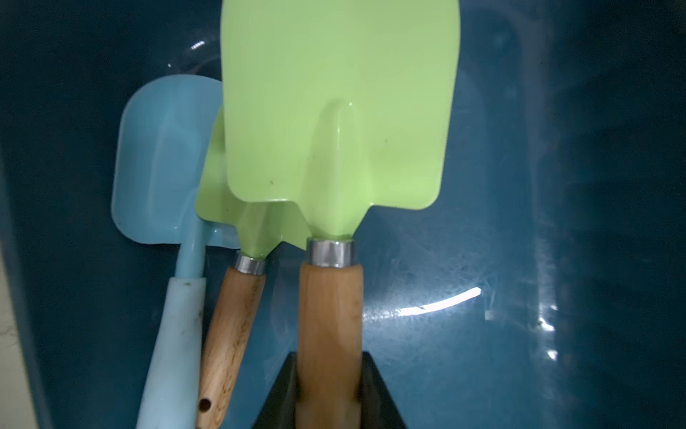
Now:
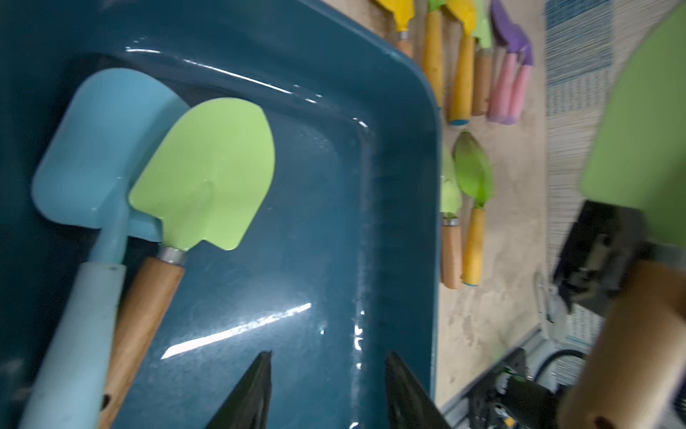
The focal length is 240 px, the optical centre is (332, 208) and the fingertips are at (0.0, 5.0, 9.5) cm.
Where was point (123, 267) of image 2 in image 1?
[201, 280]
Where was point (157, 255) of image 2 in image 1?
[235, 264]
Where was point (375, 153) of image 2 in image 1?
[555, 39]
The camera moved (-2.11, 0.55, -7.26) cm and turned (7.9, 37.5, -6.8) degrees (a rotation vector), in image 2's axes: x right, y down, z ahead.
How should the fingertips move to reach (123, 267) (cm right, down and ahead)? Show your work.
Same point in image 1: (201, 280)
Lens distortion: small
Without the rotation = (201, 280) rotated by (-7.9, -37.5, 6.8) degrees = (-291, 385)
Shift in x = -291 - 123 = -414 px
Pixels from centre = -291 - 332 = -623 px
Depth = (focal length · move right - pixels from centre · move ahead) / shift = (240 · (-2.11) - (-623) · (-7.26)) / (-414) = (-506.4 - 4522.98) / (-414) = -5029.38 / (-414) = 12.1 cm
Right of the camera ≈ -10.6 cm
Down from the camera ≈ 2.8 cm
From the fingertips = (right, down, depth) - fingertips = (-10.6, 2.8, 12.1) - (0.0, 5.0, 9.5) = (-10.6, -2.2, 2.6) cm
Is that point where the fingertips would close? no
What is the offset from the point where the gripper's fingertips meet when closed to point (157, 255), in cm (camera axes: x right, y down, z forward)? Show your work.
Same point in image 1: (235, 264)
Lens distortion: small
Without the rotation = (235, 264) rotated by (-7.9, -37.5, 6.8) degrees = (-118, 331)
Shift in x = -118 - 157 = -275 px
Pixels from centre = -118 - 332 = -450 px
Depth = (focal length · move right - pixels from centre · move ahead) / shift = (240 · (-2.11) - (-450) · (-7.26)) / (-275) = (-506.4 - 3267) / (-275) = -3773.4 / (-275) = 13.7 cm
Right of the camera ≈ -10.0 cm
Down from the camera ≈ 2.5 cm
From the fingertips = (right, down, depth) - fingertips = (-10.0, 2.5, 13.7) - (0.0, 5.0, 9.5) = (-10.0, -2.5, 4.2) cm
Is that point where the fingertips would close? no
